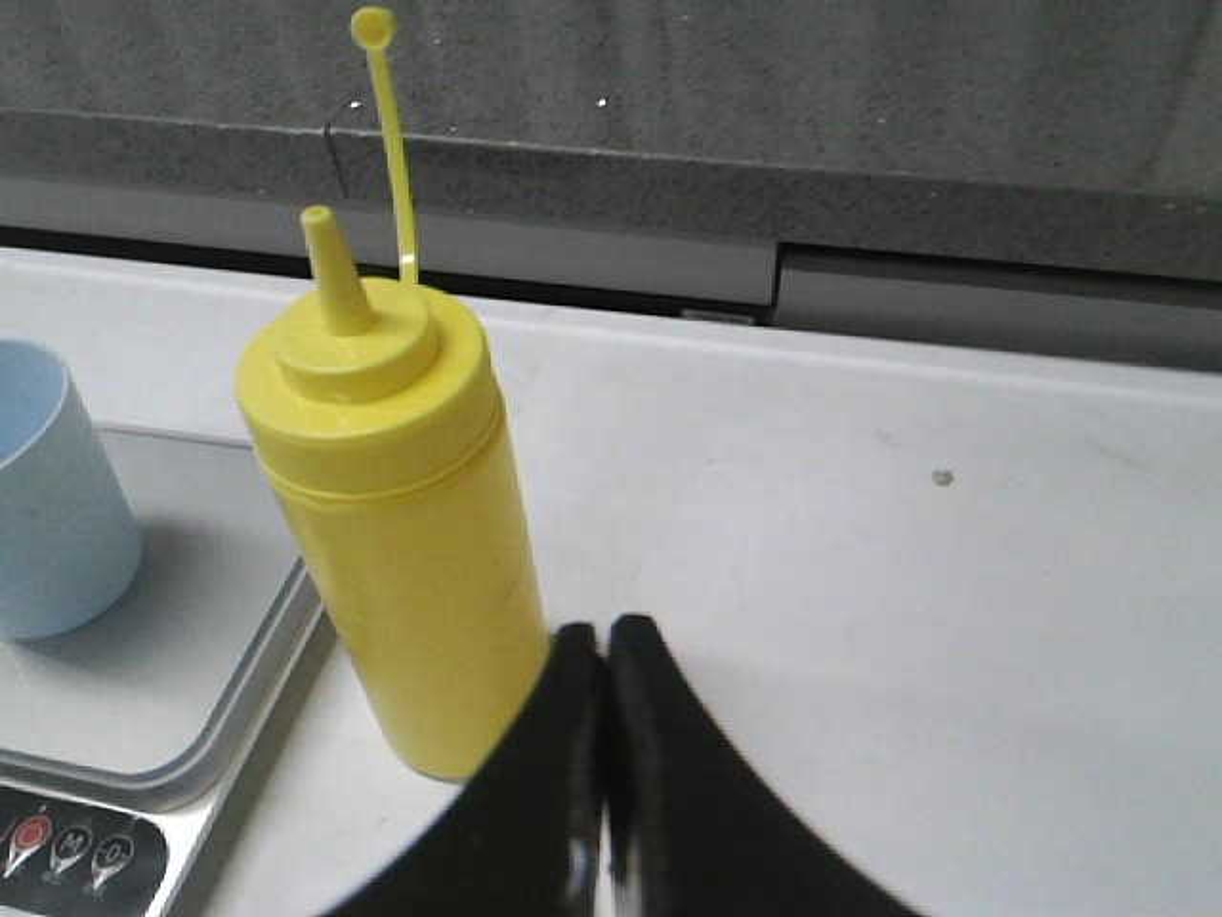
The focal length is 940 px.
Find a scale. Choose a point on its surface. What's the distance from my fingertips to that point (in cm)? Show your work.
Where the fingertips would meet: pixel (629, 694), depth ≈ 11.7 cm
Scale: pixel (134, 717), depth ≈ 30.2 cm
Ahead = object depth - fingertip depth = 30.2 - 11.7 = 18.5 cm
Right of the fingertips ≈ -15.3 cm
Down from the fingertips ≈ 5.7 cm
Distance = √(ahead² + right² + down²) = √(18.5² + (-15.3)² + 5.7²) = 24.7 cm
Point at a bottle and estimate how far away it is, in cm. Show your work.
Location: (371, 402)
Edge pixels: (290, 525), (511, 451)
Span in pixels = √((511 - 290)² + (525 - 451)²) = 233 px
True span ≈ 5.7 cm
Distance from the camera = focal length · true span / span in pixels = 940 · 5.7 / 233 = 23.0 cm
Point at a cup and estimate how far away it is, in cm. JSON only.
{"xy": [69, 533], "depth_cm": 29.7}
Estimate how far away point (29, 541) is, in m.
0.286
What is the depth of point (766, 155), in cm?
42.7
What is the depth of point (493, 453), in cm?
23.4
